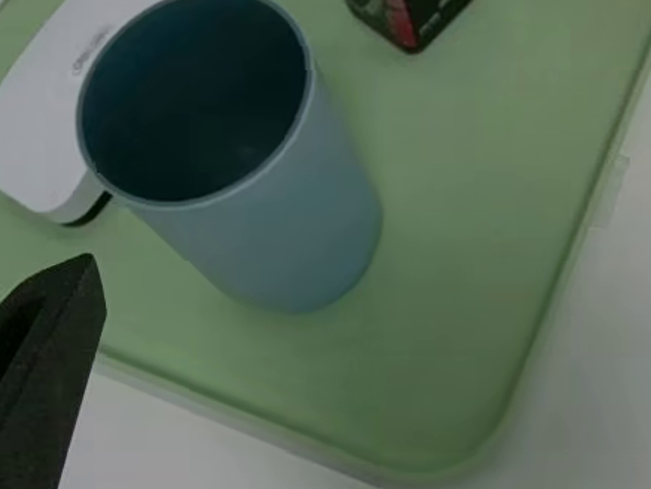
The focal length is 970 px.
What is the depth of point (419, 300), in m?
0.350
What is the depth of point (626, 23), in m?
0.369
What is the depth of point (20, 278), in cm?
39.1
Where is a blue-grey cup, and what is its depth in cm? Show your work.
Location: (218, 146)
Endpoints: (149, 9), (300, 311)
Size in pixels = sqrt((300 - 149)^2 + (311 - 9)^2) = 338 px
Actual size ≈ 11.2 cm
Depth = focal length * actual size / size in pixels = 970 * 11.2 / 338 = 32.1 cm
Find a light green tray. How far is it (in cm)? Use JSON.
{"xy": [376, 377], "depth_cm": 34.5}
